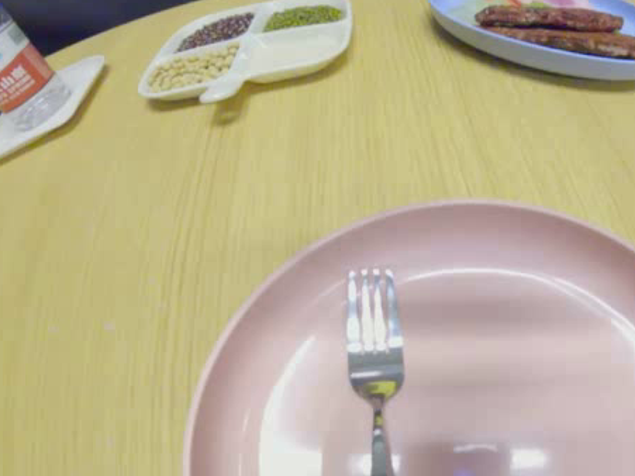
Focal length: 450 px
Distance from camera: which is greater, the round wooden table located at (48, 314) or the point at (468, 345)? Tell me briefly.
That would be the round wooden table located at (48, 314).

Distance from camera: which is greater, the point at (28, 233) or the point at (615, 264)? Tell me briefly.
That would be the point at (28, 233).

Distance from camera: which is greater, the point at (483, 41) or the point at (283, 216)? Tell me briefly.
That would be the point at (483, 41).

